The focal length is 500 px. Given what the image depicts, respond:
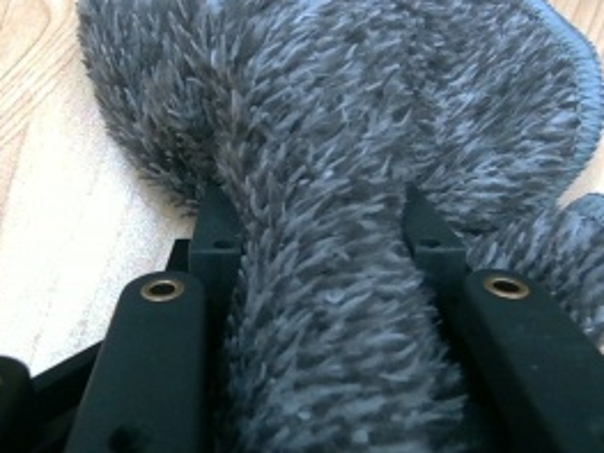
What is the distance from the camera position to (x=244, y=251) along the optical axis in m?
0.083

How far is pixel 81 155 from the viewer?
121 millimetres

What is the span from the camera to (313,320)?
70 millimetres

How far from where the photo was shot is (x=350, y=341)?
0.068m

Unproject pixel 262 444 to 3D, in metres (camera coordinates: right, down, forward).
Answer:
(-0.005, 0.028, 0.064)

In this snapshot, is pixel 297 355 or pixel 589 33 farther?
pixel 589 33

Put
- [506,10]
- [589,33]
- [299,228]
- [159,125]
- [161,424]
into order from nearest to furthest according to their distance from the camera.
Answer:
[161,424] → [299,228] → [159,125] → [506,10] → [589,33]

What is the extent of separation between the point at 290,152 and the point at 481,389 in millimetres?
45

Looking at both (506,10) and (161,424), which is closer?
(161,424)

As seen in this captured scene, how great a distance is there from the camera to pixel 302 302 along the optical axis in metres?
0.071

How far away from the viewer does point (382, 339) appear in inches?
2.73

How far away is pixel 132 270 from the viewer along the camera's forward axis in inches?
4.33

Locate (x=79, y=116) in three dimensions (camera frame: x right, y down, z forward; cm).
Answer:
(-5.8, -2.8, 12.5)

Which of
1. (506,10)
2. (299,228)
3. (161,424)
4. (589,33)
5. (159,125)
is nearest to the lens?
(161,424)

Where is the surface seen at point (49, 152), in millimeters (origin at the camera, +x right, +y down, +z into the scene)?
(-63, -18, 120)

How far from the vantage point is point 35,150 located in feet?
0.395

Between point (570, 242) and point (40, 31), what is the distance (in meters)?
0.142

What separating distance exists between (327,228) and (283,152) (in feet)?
0.051

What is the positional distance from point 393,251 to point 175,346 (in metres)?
0.036

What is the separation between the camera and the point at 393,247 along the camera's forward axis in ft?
0.261

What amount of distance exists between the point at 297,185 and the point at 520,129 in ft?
0.193

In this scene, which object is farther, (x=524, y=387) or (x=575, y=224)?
(x=575, y=224)
